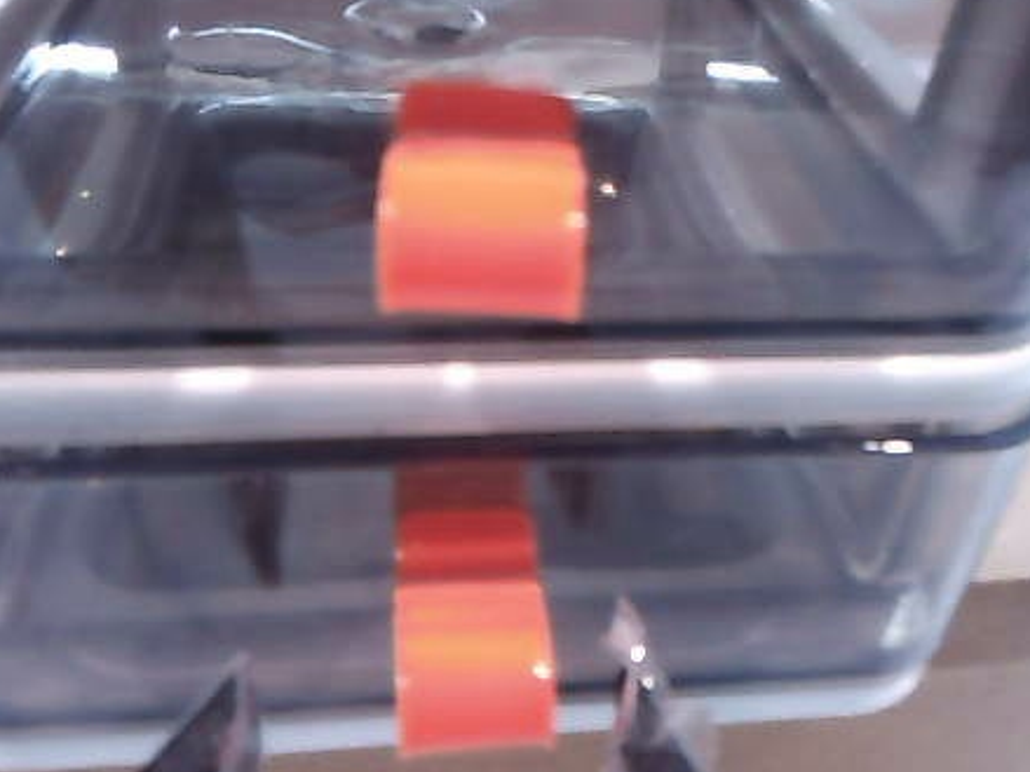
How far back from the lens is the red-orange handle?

approx. 11.2 cm

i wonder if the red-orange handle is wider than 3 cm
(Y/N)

N

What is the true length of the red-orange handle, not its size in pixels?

approx. 3.0 cm

